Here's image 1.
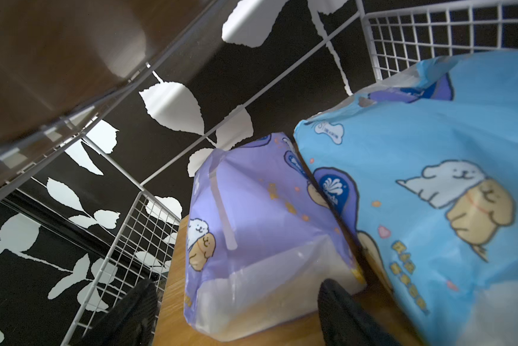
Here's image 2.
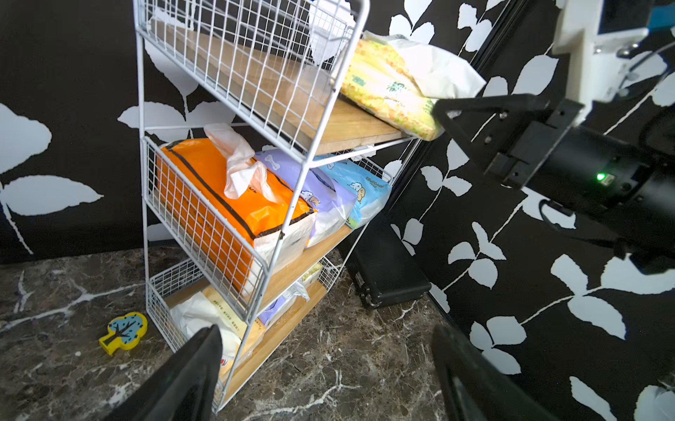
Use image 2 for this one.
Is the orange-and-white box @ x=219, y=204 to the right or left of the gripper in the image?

Left

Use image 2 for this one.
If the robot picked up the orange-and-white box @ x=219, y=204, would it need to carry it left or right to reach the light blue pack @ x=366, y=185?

Right

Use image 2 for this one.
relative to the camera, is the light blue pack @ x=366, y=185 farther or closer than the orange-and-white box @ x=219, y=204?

Farther

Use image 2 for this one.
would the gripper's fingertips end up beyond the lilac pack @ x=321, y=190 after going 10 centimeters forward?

No

